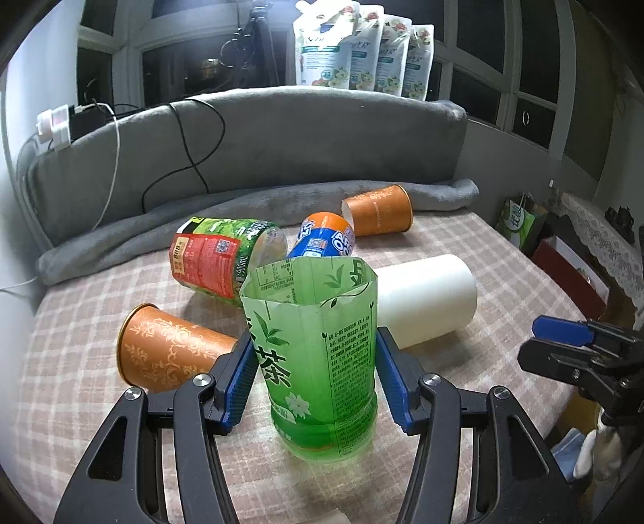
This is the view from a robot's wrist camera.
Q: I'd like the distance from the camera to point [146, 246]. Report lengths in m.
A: 0.293 m
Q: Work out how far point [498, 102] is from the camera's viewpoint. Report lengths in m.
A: 1.146 m
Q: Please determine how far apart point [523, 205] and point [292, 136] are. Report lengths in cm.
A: 76.8 cm
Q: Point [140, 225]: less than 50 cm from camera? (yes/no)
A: yes
